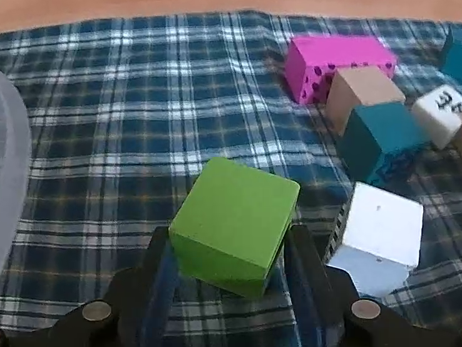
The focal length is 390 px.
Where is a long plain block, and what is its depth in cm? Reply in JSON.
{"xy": [355, 87], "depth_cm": 18.6}
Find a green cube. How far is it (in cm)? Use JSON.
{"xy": [226, 231], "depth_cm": 10.6}
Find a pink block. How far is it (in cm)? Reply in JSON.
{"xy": [313, 59], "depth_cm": 20.4}
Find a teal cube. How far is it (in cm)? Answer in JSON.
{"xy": [383, 140], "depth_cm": 16.0}
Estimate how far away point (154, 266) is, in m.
0.10
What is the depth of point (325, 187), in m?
0.17
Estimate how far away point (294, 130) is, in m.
0.20
